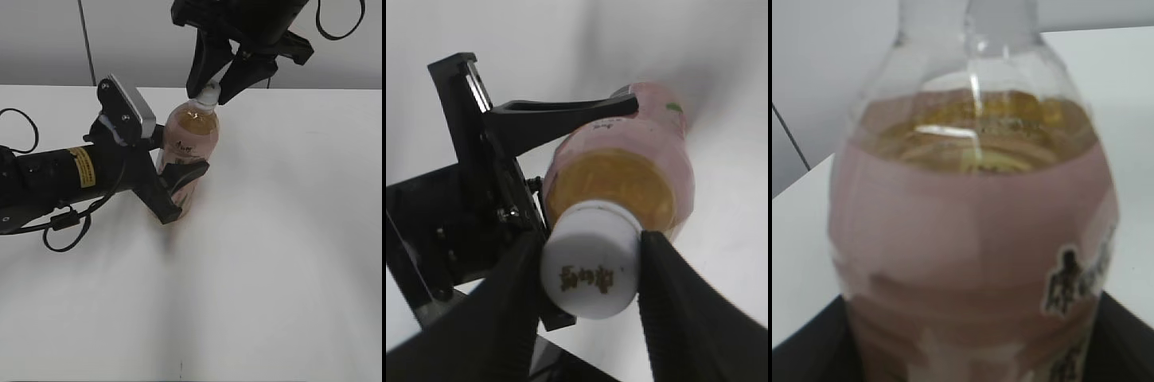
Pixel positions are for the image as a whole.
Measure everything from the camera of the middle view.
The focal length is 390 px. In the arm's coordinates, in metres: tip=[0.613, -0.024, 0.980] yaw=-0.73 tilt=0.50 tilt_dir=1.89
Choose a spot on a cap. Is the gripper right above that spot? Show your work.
Cap: at (591, 269)
Spot straight below the gripper: (592, 258)
Gap right in the image ≈ 0.005 m
Gap up in the image ≈ 0.003 m
Image right, in the arm's axes = (cos(yaw), sin(yaw)) = (cos(-0.73), sin(-0.73)) = (0.745, -0.667)
Image up, in the arm's axes = (-sin(yaw), cos(yaw)) = (0.667, 0.745)
Move = gap right × image right + gap up × image up = 0.005 × (0.745, -0.667) + 0.003 × (0.667, 0.745) = (0.006, -0.001) m
New position = tip + move = (0.613, -0.024) + (0.006, -0.001) = (0.619, -0.025) m
Distance to move = √(0.006² + (-0.001)²) = 0.006 m
Lined up (within 0.02 m)? 0.006 < 0.02, so yes
